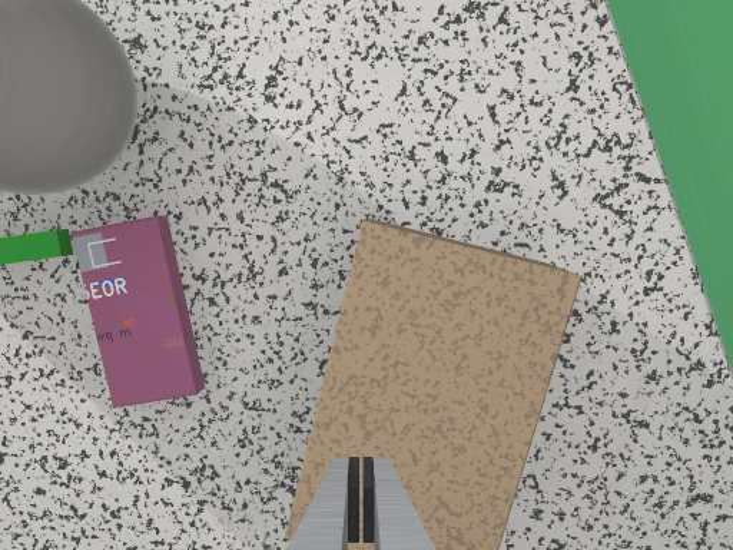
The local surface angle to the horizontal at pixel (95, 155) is 83 deg.
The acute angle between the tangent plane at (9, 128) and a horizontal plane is 37 deg.
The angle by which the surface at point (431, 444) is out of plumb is 90 deg.
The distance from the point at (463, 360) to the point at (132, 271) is 12.4 cm.
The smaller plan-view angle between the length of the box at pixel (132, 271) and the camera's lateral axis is 80 deg.
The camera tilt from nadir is 8 deg.
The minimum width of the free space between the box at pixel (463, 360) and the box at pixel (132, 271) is 4.8 cm.
